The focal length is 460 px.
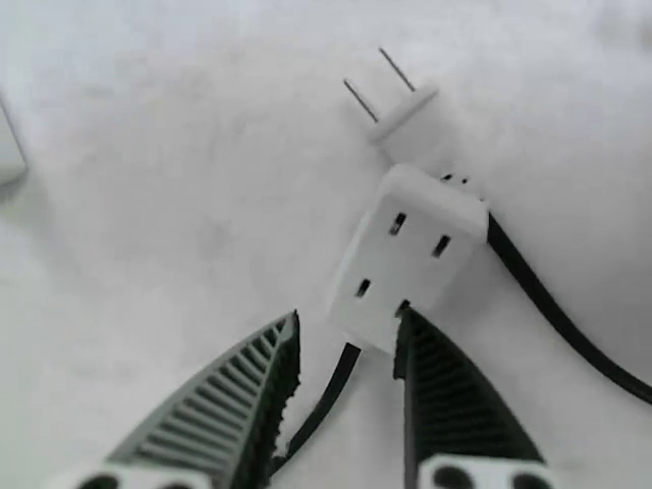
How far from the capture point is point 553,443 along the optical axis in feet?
0.453

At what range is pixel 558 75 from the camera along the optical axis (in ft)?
0.374

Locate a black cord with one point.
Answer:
(571, 326)

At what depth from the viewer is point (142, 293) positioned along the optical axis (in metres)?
0.160

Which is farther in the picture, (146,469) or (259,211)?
(259,211)

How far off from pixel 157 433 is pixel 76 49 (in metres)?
0.116

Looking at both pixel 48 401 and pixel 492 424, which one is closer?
pixel 492 424

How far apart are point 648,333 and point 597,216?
0.036m

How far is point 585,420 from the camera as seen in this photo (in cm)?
13.4

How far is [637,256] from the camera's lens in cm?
12.0

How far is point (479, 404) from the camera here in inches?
3.79

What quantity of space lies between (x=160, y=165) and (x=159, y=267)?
0.034m

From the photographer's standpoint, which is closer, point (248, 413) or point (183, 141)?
point (248, 413)

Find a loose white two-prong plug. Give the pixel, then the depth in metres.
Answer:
[416, 124], 0.125 metres

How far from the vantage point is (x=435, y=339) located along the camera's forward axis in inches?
4.62

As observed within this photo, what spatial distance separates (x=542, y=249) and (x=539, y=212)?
1.0 centimetres

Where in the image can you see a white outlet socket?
[408,255]

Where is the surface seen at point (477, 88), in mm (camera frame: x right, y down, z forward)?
(41, -39, 119)

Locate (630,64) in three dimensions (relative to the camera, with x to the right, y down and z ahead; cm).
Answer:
(7.5, -4.1, 10.9)

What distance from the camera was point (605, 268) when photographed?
4.82 inches
